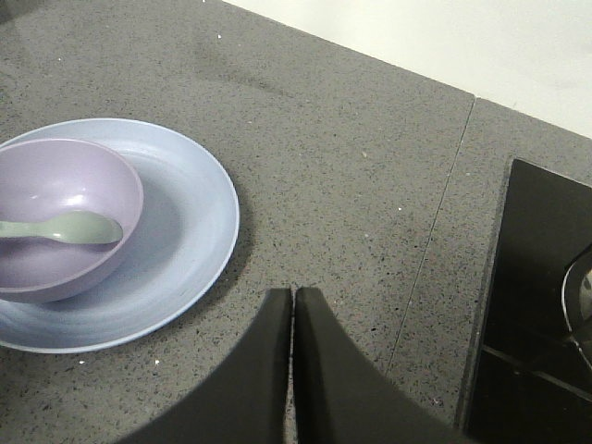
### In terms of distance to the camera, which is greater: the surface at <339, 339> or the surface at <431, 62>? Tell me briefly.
Looks like the surface at <431, 62>.

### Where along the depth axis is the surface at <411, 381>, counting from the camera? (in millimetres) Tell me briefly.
The depth is 328 mm.

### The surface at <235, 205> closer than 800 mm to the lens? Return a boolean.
true

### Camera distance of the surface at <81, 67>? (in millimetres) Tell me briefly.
Depth: 509 mm.

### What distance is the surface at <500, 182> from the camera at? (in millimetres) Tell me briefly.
That's 492 mm.

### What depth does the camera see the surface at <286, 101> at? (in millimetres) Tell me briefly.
Depth: 525 mm.

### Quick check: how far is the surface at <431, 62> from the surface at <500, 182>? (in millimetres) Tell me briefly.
I get 198 mm.

